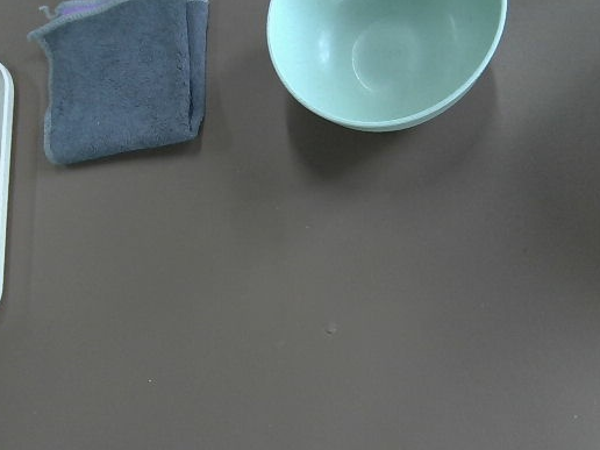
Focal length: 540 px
Question: Distance of the spot at <111, 366> relative to the spot at <369, 279>? (Unit: centimetres) Digits only.
Answer: 19.0

Question: Depth to the spot at <369, 279>, please. (Unit: centimetres) Digits only.
Answer: 33.3

Question: How far is the spot at <577, 152> away from the spot at <194, 227>? (Unit: centimetres) Digits only.
Answer: 24.8

Question: I want to know how far the spot at <111, 366> is from the camera. (Unit: centimetres) Digits only.
Answer: 37.8

Question: Give me the depth of the spot at <21, 418>. (Unit: centimetres) Digits only.
Answer: 39.4

Question: What's the camera depth reading for the spot at <444, 80>? (Unit: centimetres) Digits only.
Answer: 31.6

Question: Taking the spot at <577, 152> as the reference, how far behind it is the spot at <194, 227> in depth? (Unit: centimetres) Digits only.
Answer: 6.9

Question: How far does the camera sit from the spot at <364, 65>? (Unit: centimetres) Digits only.
Answer: 34.2

